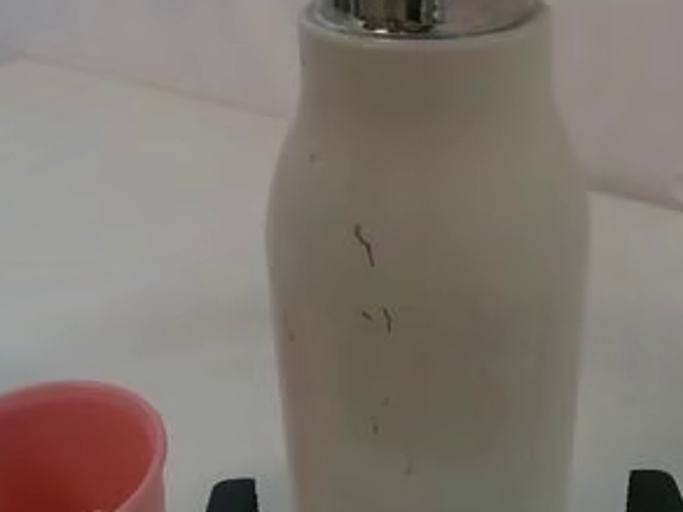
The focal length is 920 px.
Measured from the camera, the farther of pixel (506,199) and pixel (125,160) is pixel (125,160).
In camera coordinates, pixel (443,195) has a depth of 16.2 cm.
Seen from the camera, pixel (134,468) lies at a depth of 27.2 cm.
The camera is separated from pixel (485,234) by 16.5 cm.
